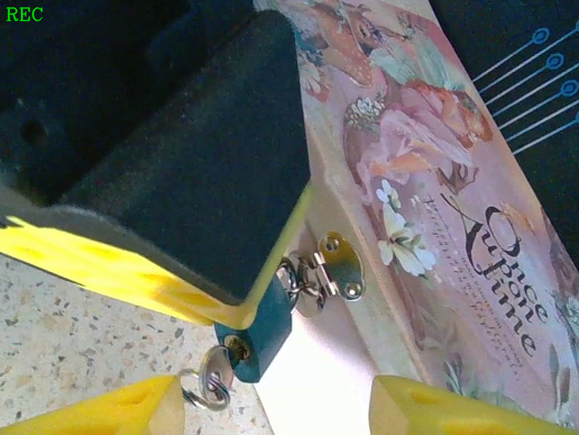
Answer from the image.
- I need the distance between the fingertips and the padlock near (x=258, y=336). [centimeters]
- ~2.6 cm.
